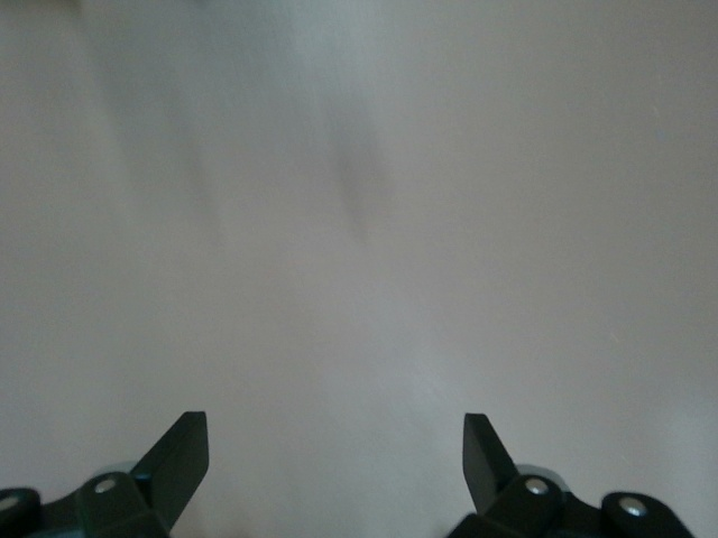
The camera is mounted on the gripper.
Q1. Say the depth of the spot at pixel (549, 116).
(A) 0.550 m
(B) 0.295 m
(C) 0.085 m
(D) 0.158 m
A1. (B)

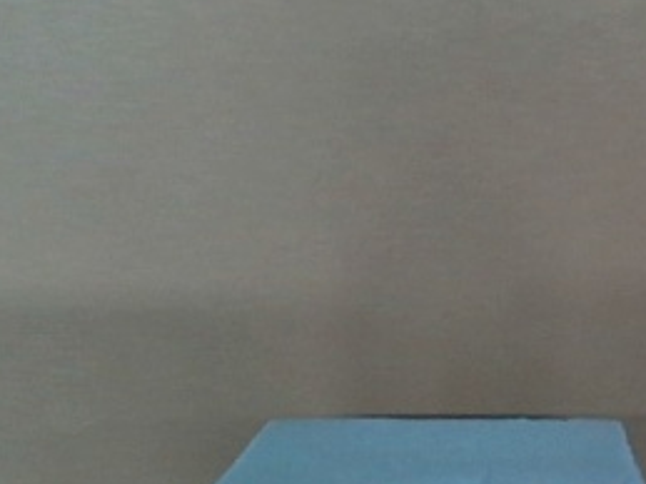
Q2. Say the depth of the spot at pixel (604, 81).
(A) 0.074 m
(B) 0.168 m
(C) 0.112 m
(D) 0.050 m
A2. (B)

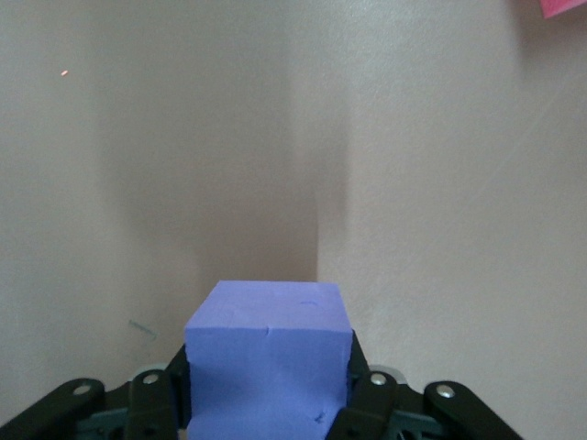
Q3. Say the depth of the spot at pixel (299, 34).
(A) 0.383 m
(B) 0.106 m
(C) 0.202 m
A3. (C)

